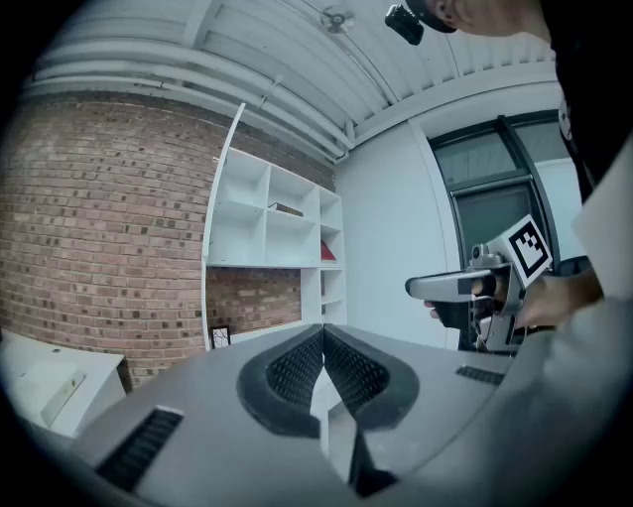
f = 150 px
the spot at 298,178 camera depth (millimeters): 1011
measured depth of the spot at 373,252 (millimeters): 1364
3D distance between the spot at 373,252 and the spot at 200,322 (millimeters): 1462
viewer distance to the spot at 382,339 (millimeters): 80
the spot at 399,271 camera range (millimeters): 1179
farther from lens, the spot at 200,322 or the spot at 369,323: spot at 369,323
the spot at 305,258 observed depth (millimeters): 1142
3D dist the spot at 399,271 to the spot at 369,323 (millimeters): 579
